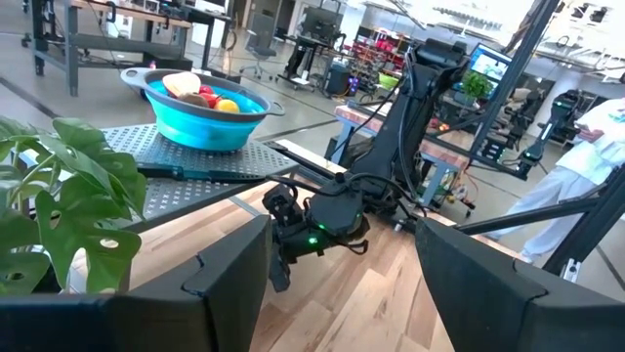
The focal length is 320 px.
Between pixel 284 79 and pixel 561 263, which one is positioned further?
pixel 284 79

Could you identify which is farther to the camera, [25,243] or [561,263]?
[561,263]

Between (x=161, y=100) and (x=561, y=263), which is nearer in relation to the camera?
(x=161, y=100)

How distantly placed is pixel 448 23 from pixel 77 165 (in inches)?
210.89

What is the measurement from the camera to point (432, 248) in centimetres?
9.3

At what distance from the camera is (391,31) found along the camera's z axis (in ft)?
15.799

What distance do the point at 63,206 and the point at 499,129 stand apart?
8.725 ft

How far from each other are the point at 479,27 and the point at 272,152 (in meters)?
5.105

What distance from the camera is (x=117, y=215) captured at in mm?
256

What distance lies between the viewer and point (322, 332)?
419mm

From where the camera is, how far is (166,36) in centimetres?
369.2

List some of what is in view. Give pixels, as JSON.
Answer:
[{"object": "person", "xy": [586, 160]}]

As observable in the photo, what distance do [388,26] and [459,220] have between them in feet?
10.817

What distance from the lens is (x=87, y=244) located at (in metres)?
0.228

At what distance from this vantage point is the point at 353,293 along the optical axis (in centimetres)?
50.3

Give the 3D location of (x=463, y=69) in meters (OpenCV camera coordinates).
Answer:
(0.231, -0.169, 0.488)

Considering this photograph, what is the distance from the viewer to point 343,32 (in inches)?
194.74

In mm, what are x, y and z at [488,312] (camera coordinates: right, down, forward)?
(38, 29, 68)
